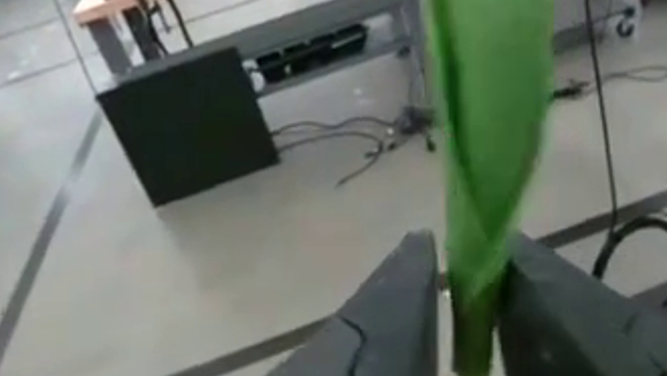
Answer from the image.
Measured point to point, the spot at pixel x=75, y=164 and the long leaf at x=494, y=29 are 3.47m apart.
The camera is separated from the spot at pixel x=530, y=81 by 0.08m.
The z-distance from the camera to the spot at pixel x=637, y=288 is 1.53m.
